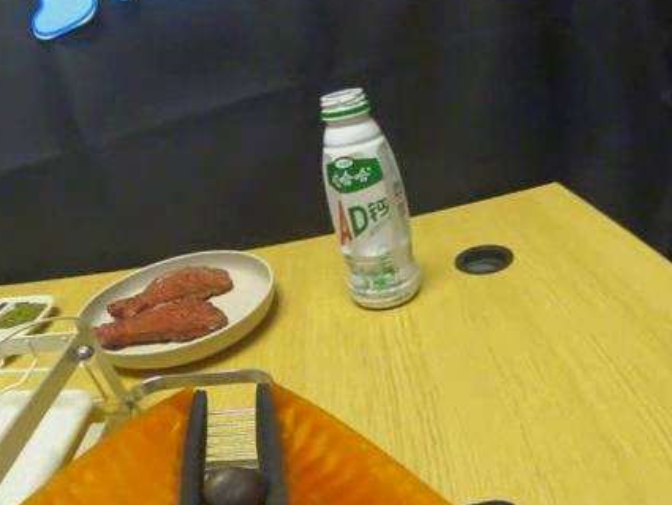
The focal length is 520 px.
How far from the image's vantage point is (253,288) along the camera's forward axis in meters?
0.499

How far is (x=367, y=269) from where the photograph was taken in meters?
0.418

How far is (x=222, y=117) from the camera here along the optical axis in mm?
589

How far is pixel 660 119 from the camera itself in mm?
613

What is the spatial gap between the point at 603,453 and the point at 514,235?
1.075 feet

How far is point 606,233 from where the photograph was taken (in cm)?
45.5

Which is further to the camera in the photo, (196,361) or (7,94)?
(7,94)

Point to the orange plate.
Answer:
[336,475]

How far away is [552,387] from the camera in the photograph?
0.289 metres

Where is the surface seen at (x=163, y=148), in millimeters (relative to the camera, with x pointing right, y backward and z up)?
(-212, -605, 147)

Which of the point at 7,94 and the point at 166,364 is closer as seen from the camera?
the point at 166,364

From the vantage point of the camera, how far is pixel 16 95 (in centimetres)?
57.4

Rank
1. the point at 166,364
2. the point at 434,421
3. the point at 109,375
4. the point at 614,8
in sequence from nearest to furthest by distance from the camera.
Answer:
the point at 434,421
the point at 109,375
the point at 166,364
the point at 614,8

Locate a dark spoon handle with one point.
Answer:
[234,489]

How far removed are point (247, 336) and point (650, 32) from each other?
677 mm

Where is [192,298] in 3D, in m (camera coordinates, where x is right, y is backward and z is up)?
(-0.137, -0.487, -0.053)

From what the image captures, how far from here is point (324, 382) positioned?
0.357m

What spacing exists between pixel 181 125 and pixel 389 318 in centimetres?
37.4

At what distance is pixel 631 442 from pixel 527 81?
0.509 metres
